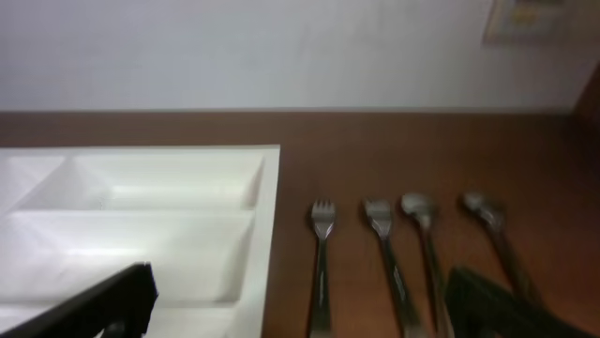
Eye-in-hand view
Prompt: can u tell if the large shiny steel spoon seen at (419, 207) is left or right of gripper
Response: right

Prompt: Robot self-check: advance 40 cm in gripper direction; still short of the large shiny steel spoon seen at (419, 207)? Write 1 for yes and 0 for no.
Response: 0

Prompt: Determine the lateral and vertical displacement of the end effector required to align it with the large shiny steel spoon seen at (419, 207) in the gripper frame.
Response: right: 14.5 cm / down: 12.3 cm

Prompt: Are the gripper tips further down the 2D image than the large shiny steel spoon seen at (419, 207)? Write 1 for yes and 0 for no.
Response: 1

